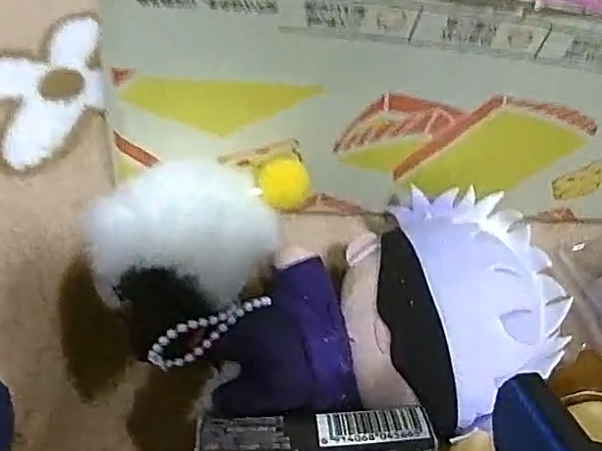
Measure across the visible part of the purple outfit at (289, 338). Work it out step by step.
Actual size ≈ 4.3 cm
Endpoints: (210, 350), (346, 331)
Size in the image = √((346 - 210)² + (350 - 331)²) = 137 px
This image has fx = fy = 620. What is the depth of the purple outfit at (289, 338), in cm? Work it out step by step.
Distance = focal length × actual size / size in the image = 620 × 4.3 / 137 = 19.5 cm
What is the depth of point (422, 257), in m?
0.179
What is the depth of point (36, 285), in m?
0.205
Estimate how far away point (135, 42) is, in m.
0.156
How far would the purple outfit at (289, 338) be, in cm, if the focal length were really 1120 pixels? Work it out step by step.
Distance = focal length × actual size / size in the image = 1120 × 4.3 / 137 = 35.2 cm
